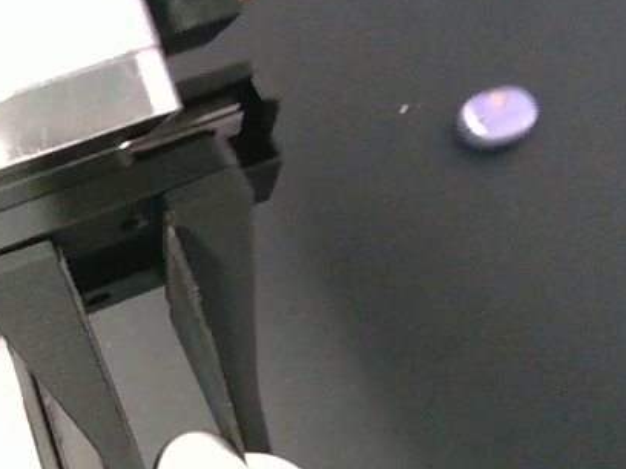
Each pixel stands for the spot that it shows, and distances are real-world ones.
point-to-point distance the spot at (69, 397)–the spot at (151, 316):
0.344 m.
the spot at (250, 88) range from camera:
0.164 m.
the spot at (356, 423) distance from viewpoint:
0.469 m.
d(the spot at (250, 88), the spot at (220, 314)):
0.056 m.
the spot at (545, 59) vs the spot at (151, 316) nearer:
The spot at (151, 316).
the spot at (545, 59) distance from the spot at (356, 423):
0.360 m.
